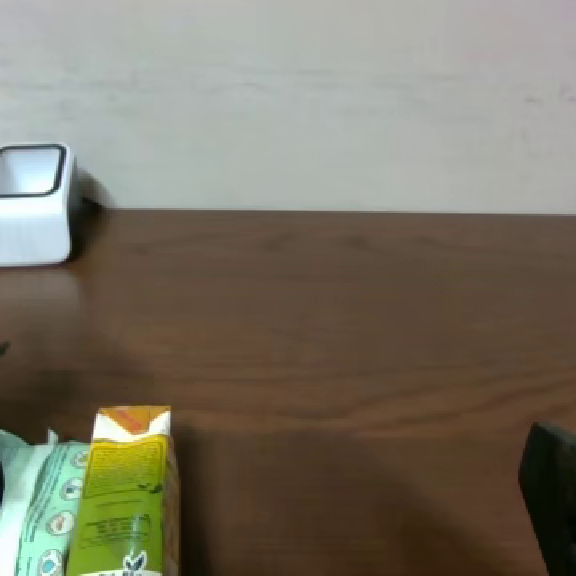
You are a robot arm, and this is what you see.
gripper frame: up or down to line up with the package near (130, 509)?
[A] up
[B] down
B
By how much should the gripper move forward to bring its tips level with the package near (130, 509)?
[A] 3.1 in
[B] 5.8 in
A
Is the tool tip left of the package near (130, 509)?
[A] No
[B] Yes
A
